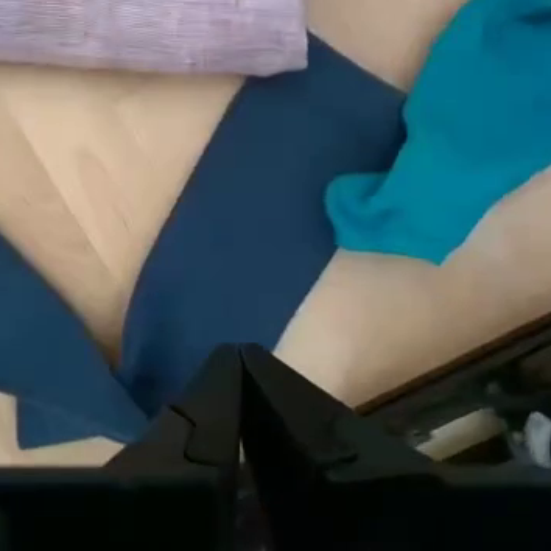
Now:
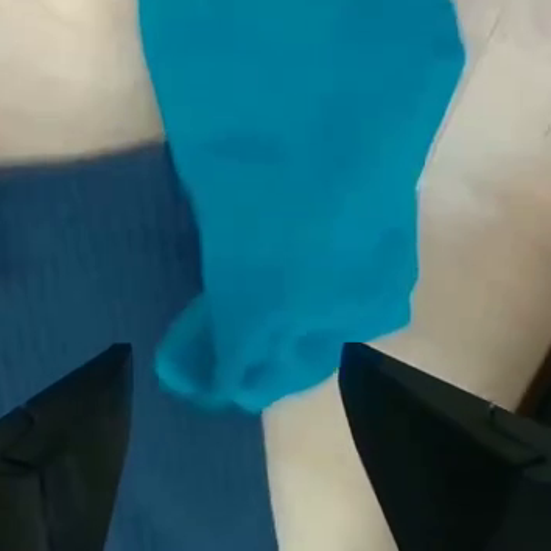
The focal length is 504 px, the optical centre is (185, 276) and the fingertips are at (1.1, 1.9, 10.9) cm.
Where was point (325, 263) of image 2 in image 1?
[436, 195]
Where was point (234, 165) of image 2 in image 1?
[436, 123]
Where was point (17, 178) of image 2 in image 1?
[333, 56]
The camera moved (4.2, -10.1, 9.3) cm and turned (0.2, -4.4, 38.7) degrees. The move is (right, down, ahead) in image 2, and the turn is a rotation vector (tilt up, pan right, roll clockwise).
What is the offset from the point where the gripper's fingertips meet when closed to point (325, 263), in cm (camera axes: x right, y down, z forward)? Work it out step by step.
Match in image 1: (436, 195)
Lens distortion: small
Without the rotation = (436, 195) rotated by (-0.2, 4.4, -38.7) degrees = (372, 37)
Parallax in y = 37 - 263 = -226 px
Pixels from centre = 37 - 276 = -239 px
Depth = (focal length * move down - pixels from centre * move ahead) / parallax = (504 * (-10.1) - (-239) * 9.3) / (-226) = (-5090.4 - (-2222.7)) / (-226) = -2867.7 / (-226) = 12.7 cm
Right of the camera = (x - centre x) * depth / focal length = (325 - 185) * 12.7 / 504 = 3.5 cm
Down from the camera = (y - centre y) * depth / focal length = (263 - 276) * 12.7 / 504 = -0.3 cm
From the fingertips = (right, down, depth) - fingertips = (3.5, -0.3, 12.7) - (1.1, 1.9, 10.9) = (2.4, -2.2, 1.8) cm
Would the fingertips close on that exact spot? no
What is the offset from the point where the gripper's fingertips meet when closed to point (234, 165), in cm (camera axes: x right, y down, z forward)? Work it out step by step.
Match in image 1: (436, 123)
Lens distortion: small
Without the rotation = (436, 123) rotated by (-0.2, 4.4, -38.7) degrees = (325, -20)
Parallax in y = -20 - 165 = -185 px
Pixels from centre = -20 - 276 = -296 px
Depth = (focal length * move down - pixels from centre * move ahead) / parallax = (504 * (-10.1) - (-296) * 9.3) / (-185) = (-5090.4 - (-2752.8)) / (-185) = -2337.6 / (-185) = 12.6 cm
Right of the camera = (x - centre x) * depth / focal length = (234 - 185) * 12.6 / 504 = 1.2 cm
Down from the camera = (y - centre y) * depth / focal length = (165 - 276) * 12.6 / 504 = -2.8 cm
From the fingertips = (right, down, depth) - fingertips = (1.2, -2.8, 12.6) - (1.1, 1.9, 10.9) = (0.1, -4.7, 1.7) cm
Would the fingertips close on that exact spot? no
